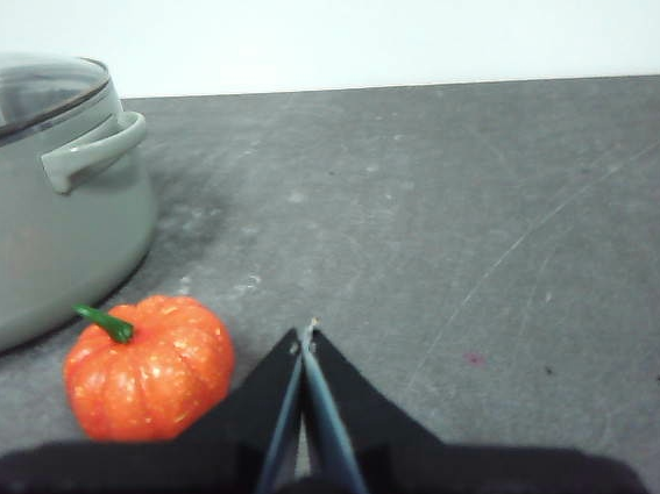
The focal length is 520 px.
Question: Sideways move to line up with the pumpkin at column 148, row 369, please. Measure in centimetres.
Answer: left: 7.1 centimetres

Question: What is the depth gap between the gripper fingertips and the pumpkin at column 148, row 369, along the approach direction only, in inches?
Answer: roughly 3.5 inches

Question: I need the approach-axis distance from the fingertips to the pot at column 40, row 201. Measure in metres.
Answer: roughly 0.175 metres

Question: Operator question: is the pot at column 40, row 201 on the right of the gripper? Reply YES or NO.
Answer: NO

